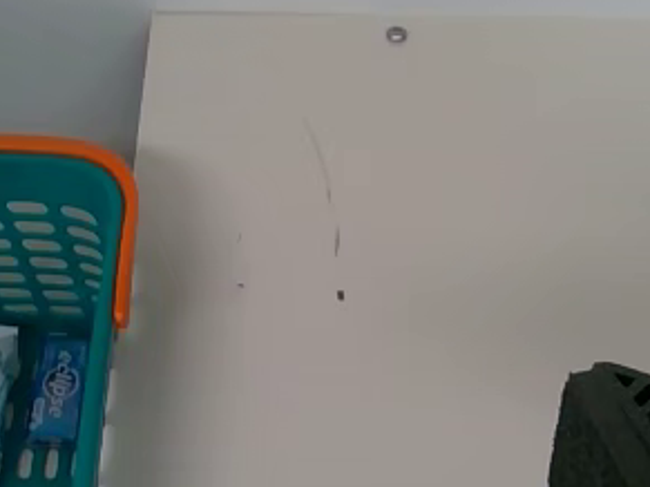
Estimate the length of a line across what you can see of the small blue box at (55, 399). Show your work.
Physical size ~ 7.6 cm
Endpoints: (51, 443), (62, 338)
Apparent size = sqrt((62 - 51)**2 + (443 - 338)**2) = 106 px
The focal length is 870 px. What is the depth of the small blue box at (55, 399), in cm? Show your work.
Depth = focal length * physical size / apparent size = 870 * 7.6 / 106 = 62.4 cm
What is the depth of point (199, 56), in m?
0.591
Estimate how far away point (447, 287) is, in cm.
50.7
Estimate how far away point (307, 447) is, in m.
0.463
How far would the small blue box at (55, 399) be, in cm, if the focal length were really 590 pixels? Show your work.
Depth = focal length * physical size / apparent size = 590 * 7.6 / 106 = 42.3 cm
